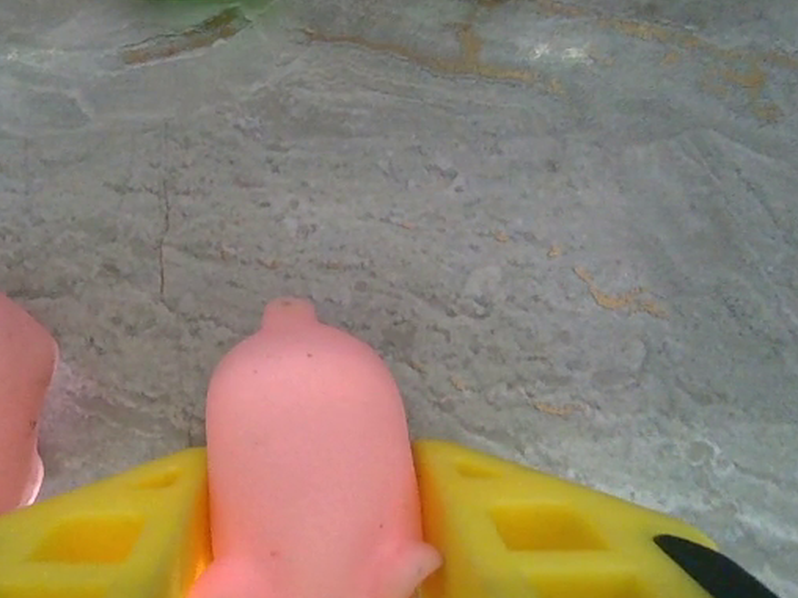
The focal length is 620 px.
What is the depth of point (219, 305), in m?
0.104
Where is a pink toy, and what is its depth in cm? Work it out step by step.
Location: (305, 446)
Opposite edges: (208, 458), (412, 458)
Span in the image = 412 - 208 = 204 px
Physical span ~ 2.6 cm
Distance = focal length * physical span / span in the image = 620 * 2.6 / 204 = 7.9 cm
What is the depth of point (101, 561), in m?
0.073
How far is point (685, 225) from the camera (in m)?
0.105
